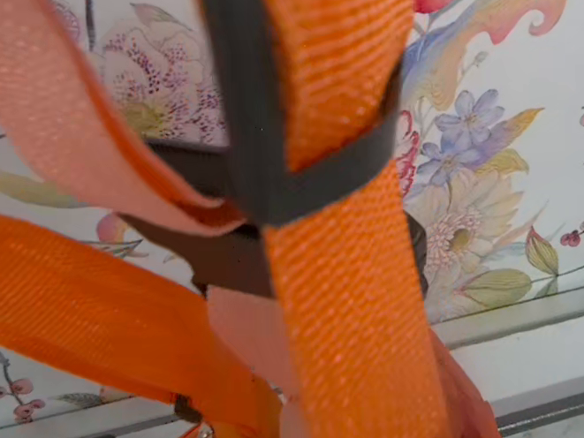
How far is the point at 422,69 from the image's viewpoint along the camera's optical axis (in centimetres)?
36.1

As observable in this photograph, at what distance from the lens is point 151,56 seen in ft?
1.11

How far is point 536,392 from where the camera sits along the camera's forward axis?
441 millimetres

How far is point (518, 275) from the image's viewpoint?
0.50 m

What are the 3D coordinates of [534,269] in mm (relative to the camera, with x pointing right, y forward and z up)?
(212, 497, -41)

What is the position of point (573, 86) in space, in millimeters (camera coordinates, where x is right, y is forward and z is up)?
(198, 384, 86)

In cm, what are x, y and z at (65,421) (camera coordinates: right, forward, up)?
(-17.0, 52.2, -14.5)

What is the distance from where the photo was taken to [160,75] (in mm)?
347

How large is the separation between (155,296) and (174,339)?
17 millimetres

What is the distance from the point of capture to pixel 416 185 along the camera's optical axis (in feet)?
1.39

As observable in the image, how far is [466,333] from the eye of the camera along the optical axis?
19.73 inches

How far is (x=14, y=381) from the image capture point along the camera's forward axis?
50.1 cm

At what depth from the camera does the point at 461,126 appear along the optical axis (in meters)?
0.39
